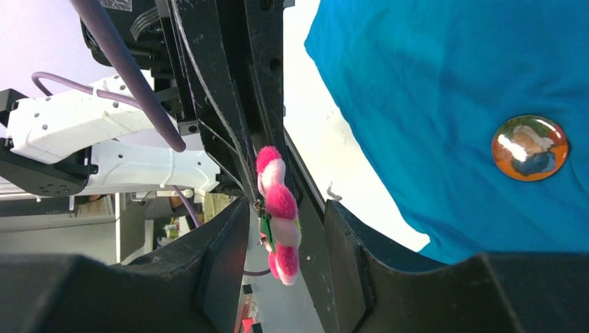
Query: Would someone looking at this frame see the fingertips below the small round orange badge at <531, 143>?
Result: yes
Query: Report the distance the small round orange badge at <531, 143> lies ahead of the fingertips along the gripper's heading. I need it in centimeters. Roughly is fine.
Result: 5 centimeters
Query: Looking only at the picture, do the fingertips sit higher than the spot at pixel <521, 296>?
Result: yes
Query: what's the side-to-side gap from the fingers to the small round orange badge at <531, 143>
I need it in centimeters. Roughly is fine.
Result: right 16 centimeters
